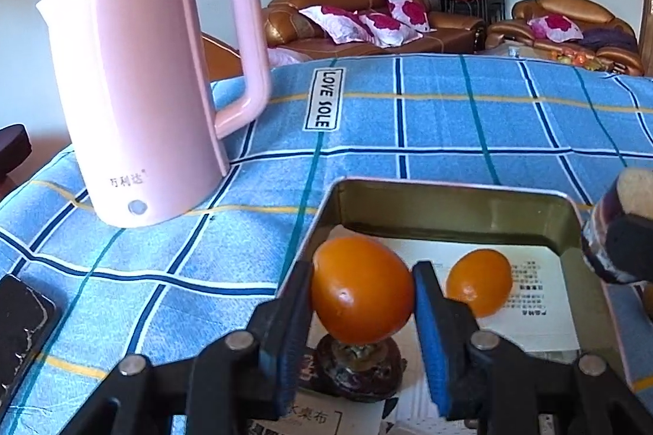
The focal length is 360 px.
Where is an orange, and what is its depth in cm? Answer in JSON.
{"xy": [361, 289], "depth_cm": 10.2}
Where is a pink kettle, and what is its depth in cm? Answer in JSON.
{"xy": [147, 130], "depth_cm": 23.4}
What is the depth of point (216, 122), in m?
0.294
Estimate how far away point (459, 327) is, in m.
0.083
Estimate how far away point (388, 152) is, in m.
0.323
